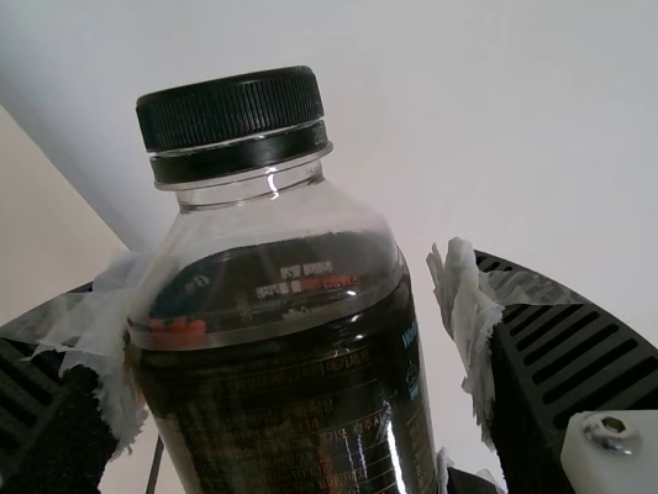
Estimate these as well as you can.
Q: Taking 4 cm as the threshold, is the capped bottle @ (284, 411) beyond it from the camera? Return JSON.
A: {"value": true}
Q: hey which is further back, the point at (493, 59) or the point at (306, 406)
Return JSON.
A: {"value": "point at (493, 59)"}
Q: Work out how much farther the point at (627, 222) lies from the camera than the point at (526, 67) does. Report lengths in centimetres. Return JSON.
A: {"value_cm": 11.4}
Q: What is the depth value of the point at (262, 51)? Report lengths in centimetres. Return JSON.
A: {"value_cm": 49.3}
